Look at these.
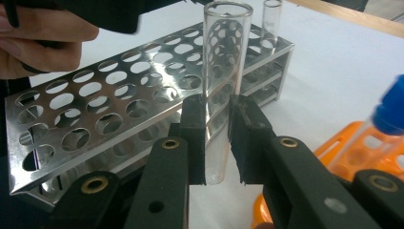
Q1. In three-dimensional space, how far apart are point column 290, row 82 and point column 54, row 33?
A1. Approximately 250mm.

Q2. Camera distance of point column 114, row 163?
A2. Approximately 161mm.

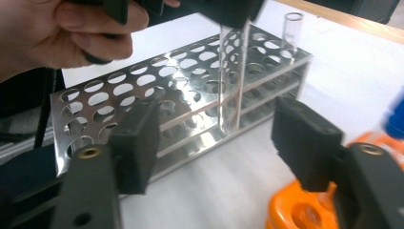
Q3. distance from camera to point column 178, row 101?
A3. Approximately 177mm.

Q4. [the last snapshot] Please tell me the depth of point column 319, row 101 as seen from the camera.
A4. Approximately 261mm.

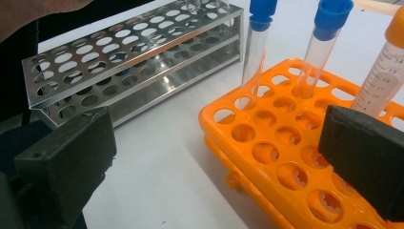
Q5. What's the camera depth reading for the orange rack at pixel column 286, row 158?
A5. Approximately 137mm.

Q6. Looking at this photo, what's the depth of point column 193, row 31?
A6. Approximately 225mm.

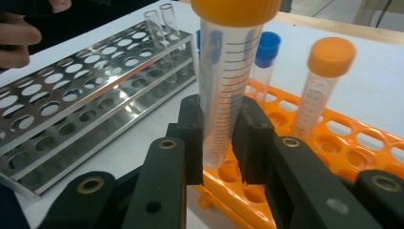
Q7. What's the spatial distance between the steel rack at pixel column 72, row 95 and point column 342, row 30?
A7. Approximately 487mm.

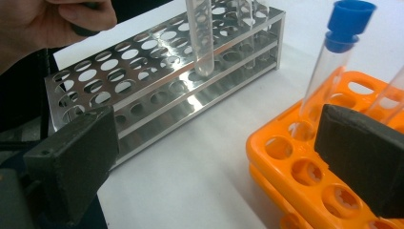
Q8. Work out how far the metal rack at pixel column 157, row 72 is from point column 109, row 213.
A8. Approximately 133mm.

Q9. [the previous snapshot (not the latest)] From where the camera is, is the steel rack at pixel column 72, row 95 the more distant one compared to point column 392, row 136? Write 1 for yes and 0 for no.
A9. 1

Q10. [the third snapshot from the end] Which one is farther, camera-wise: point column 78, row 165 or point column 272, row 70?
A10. Point column 272, row 70.

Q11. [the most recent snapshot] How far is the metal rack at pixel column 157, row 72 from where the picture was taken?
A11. Approximately 187mm.

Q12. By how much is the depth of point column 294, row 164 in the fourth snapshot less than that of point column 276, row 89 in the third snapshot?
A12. 118mm.

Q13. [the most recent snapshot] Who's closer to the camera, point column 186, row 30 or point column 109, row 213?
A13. Point column 109, row 213.

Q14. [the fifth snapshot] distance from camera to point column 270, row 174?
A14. Approximately 134mm.

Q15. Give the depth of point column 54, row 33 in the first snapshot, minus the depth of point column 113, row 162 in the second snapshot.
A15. 61mm.

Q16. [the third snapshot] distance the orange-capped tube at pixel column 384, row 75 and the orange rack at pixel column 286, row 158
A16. Approximately 69mm.

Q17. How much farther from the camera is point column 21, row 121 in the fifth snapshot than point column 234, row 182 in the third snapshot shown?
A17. 1044mm.

